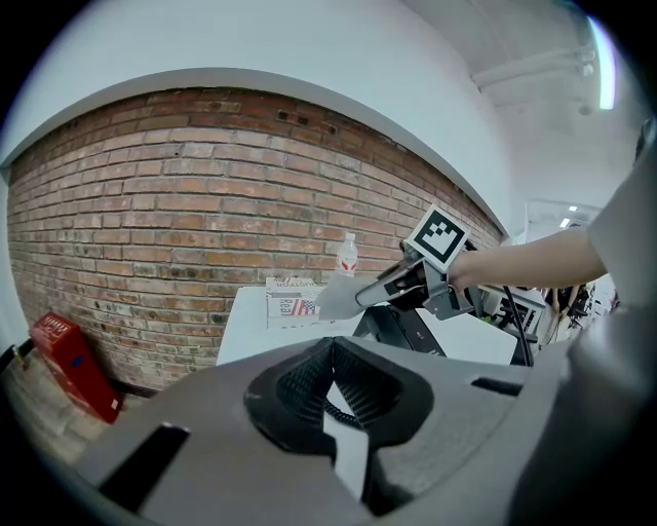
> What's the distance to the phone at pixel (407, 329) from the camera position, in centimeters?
25.8
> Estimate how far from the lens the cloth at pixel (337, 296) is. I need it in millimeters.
273
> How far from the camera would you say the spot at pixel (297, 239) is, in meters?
0.556
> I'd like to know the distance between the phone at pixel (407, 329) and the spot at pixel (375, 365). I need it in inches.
9.5
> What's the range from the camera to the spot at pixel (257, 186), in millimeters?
460
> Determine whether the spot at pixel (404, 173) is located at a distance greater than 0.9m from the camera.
no
